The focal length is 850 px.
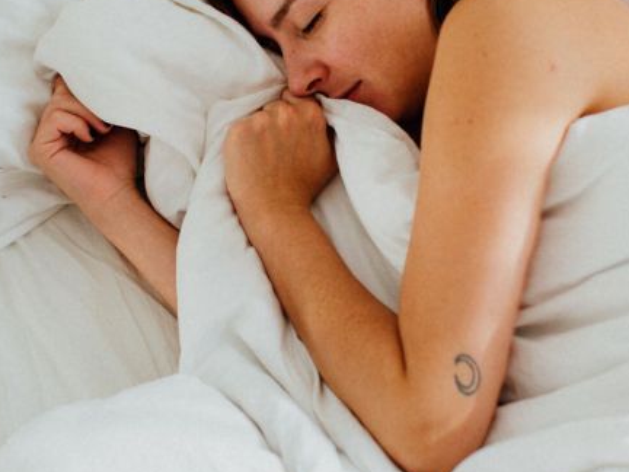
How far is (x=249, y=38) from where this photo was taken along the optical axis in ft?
3.26

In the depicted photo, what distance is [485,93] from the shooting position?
2.45 ft

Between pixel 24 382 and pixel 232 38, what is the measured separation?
0.45m

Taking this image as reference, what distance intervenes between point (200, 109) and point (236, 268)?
0.22 meters

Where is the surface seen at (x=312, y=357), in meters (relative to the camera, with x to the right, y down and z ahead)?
(0.00, 0.12, 0.84)

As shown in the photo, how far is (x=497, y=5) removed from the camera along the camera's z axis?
790 millimetres

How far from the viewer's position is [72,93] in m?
1.00

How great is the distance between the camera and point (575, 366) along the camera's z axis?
0.74m

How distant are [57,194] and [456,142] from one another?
55 cm

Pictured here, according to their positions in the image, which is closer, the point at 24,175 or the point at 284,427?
the point at 284,427

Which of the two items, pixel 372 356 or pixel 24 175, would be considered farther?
pixel 24 175

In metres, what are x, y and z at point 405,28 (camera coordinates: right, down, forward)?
(0.10, -0.23, 0.94)

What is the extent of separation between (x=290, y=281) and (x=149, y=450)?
0.23 meters

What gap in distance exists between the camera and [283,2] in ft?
3.06

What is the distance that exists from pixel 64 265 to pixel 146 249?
110mm

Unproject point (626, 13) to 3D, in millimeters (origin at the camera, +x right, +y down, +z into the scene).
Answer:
(325, -231, 876)

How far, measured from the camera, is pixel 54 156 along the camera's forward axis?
3.23 feet

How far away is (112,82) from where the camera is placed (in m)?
0.96

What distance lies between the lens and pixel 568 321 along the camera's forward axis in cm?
77

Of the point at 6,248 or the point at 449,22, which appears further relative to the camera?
the point at 6,248

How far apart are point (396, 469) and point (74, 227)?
1.71 ft
